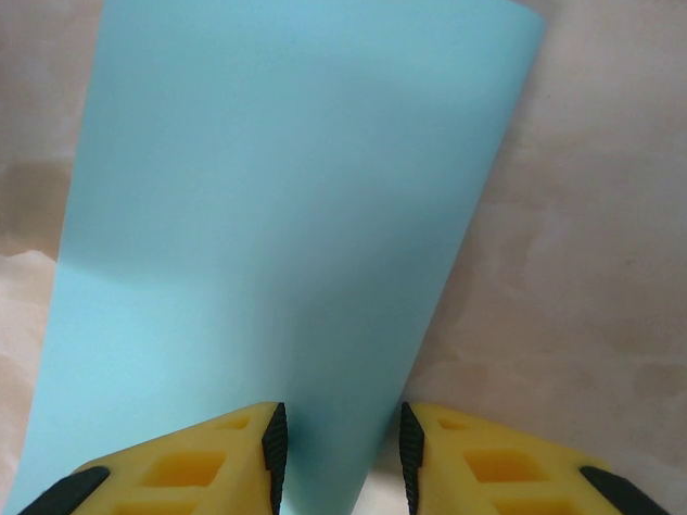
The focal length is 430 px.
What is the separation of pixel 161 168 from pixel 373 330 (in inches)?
2.45

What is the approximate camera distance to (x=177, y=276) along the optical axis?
0.103 m

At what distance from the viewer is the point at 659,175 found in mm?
76

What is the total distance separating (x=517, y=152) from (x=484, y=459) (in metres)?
0.056

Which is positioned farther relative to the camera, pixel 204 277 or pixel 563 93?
pixel 204 277

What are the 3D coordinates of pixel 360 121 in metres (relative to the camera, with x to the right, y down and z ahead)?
(0.004, -0.028, 0.087)

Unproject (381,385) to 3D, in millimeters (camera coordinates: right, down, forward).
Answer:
(8, 28, 93)

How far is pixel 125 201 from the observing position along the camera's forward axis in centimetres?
10.4

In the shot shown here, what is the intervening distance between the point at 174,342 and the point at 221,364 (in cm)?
1.4

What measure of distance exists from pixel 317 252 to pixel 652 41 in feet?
0.236

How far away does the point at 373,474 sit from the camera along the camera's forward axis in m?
0.098

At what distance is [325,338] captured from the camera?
0.095 m

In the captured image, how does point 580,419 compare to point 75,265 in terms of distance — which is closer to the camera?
point 580,419

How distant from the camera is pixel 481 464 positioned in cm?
7.1

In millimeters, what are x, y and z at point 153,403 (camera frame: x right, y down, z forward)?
(-49, 38, 110)

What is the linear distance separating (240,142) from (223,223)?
1.8cm

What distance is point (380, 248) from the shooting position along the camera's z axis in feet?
0.293

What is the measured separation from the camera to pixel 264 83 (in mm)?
91

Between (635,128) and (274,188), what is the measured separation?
0.230 ft

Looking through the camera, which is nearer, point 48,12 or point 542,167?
point 542,167

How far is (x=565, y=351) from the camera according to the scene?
0.084 metres
